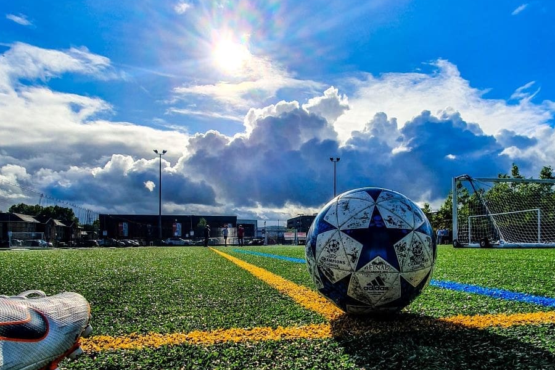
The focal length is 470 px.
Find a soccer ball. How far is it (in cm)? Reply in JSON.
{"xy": [370, 251], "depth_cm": 77.7}
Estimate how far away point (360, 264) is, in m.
0.778
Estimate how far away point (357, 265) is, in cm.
77.9
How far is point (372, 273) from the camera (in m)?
0.774
